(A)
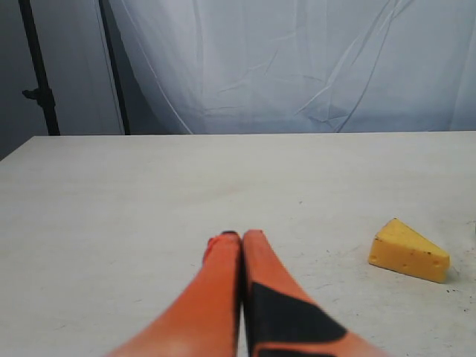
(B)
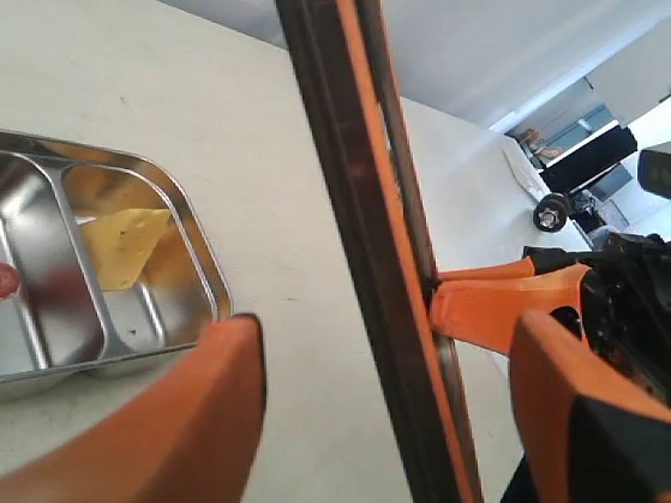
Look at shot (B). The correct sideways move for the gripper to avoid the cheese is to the right.
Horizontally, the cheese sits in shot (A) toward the right.
